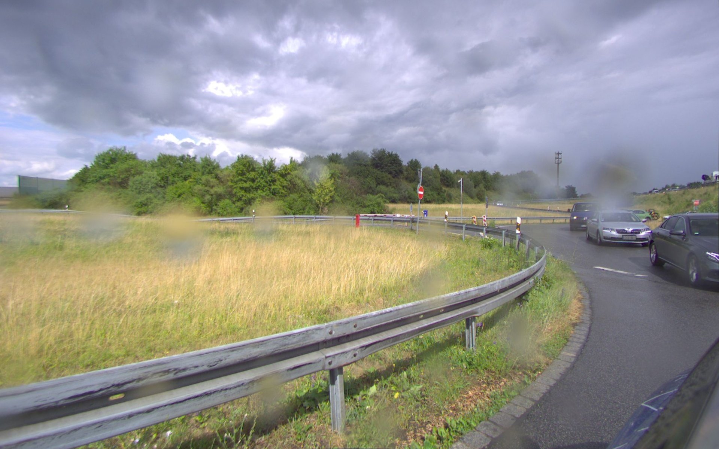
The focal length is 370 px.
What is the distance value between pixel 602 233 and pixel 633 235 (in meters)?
1.19

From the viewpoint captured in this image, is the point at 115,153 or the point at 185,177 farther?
the point at 115,153

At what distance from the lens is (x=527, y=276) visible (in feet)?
17.4

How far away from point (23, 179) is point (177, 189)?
43453mm

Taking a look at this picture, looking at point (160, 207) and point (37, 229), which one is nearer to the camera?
point (37, 229)

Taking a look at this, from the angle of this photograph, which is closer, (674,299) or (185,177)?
(674,299)

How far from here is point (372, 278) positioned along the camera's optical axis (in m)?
8.32

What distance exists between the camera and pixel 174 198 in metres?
52.8

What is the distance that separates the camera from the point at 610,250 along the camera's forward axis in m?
13.4

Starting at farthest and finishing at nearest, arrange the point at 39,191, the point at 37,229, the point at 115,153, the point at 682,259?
the point at 39,191
the point at 115,153
the point at 37,229
the point at 682,259

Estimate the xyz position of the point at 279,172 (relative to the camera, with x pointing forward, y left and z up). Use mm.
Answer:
(53927, 10825, 6642)

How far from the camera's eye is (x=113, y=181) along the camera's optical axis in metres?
58.4

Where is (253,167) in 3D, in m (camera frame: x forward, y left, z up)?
(54.61, 14.87, 7.54)

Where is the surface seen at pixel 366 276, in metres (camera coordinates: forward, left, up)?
(9.15, -0.29, -1.33)

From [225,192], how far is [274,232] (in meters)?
30.7

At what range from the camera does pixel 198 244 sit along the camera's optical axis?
21233 mm

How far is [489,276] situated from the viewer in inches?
353

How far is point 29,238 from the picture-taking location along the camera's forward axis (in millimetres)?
17846

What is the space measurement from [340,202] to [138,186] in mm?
30417

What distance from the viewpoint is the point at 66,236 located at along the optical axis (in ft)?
66.7

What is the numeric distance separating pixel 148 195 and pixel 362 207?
3011 cm

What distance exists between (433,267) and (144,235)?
68.8ft

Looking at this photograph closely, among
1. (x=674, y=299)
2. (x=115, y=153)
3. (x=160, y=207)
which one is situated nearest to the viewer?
(x=674, y=299)
